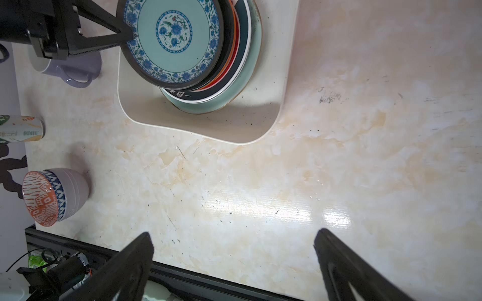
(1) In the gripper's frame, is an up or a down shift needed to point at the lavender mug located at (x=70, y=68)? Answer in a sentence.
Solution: To aim directly at the lavender mug located at (x=70, y=68), the end effector must shift, in its own frame, up.
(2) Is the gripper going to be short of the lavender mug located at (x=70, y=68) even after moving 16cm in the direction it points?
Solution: yes
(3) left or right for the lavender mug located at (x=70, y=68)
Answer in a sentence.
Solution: To reach the lavender mug located at (x=70, y=68), the hand has to go left.
